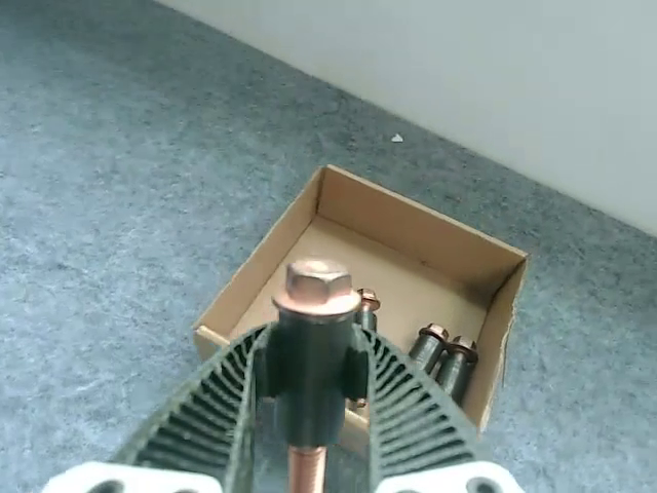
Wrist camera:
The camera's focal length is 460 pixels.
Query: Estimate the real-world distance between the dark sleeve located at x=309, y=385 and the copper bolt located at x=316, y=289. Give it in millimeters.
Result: ~25 mm.
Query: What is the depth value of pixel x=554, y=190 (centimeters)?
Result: ~42.1 cm.
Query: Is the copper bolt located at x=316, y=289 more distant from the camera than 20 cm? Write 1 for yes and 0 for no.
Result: 0
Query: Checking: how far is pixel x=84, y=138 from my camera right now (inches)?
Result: ~14.9 in.
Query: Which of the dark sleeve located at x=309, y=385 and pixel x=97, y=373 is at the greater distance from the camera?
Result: Pixel x=97, y=373.
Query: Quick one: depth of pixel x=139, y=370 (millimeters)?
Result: ~275 mm.
